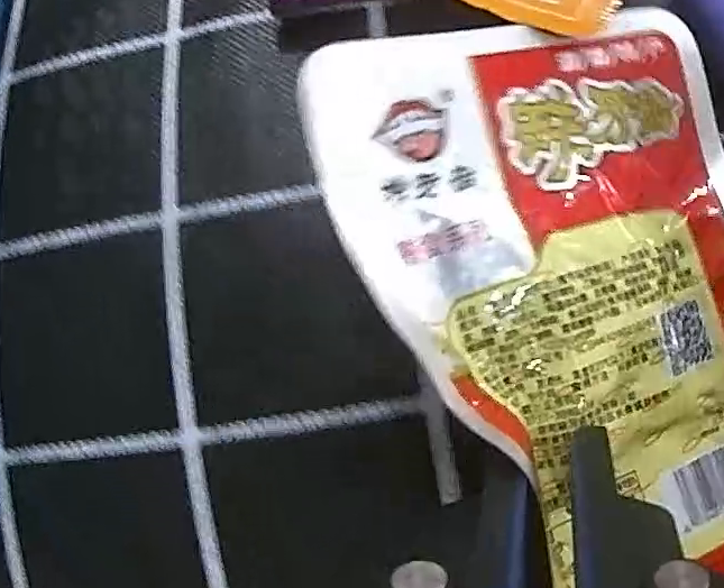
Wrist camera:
Q: Is the camera more than 34 cm away from the surface at (135, 9)?
A: no
Q: Where in the image do you see a black grid cloth, and how far from the camera (in cm)?
A: (144, 183), 15 cm
